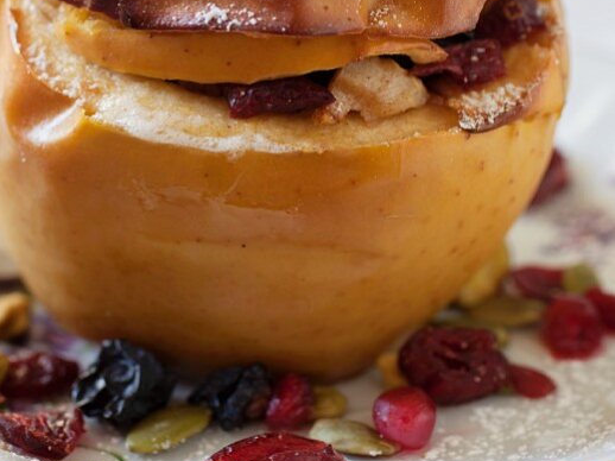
the green pumpkin seed at <167, 428> length: 1.1 cm.
